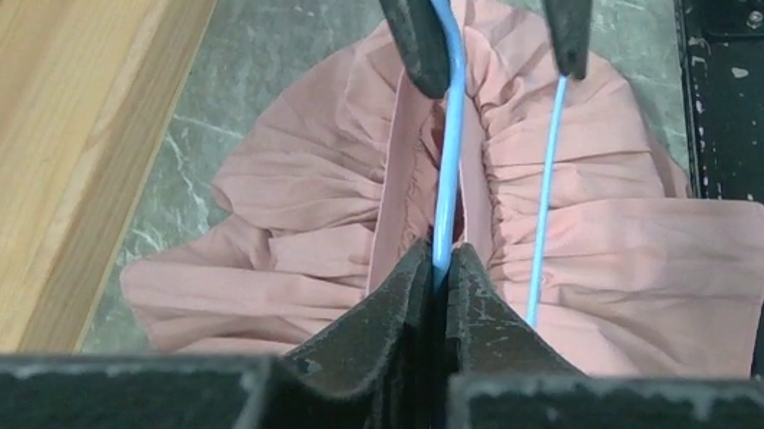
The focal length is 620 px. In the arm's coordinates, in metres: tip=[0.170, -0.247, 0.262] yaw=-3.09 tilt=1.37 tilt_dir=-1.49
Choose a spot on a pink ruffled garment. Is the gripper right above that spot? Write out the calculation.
Pink ruffled garment: pixel (659, 255)
Where the gripper would land: (521, 407)
Offset right in the picture: about 0.080 m
Offset up in the picture: about 0.067 m
Picture right, in the arm's axes = (cos(yaw), sin(yaw)) = (cos(-3.09), sin(-3.09)) = (-0.999, -0.052)
Picture up, in the arm's axes = (-sin(yaw), cos(yaw)) = (0.052, -0.999)
Move = offset right * picture right + offset up * picture up = 0.080 * (-0.999, -0.052) + 0.067 * (0.052, -0.999) = (-0.076, -0.071) m
New position = tip + move = (0.170, -0.247) + (-0.076, -0.071) = (0.094, -0.318) m
Distance to move = sqrt((-0.076)^2 + (-0.071)^2) = 0.104 m
Lined up (within 0.02 m)? 0.104 >= 0.02, so no
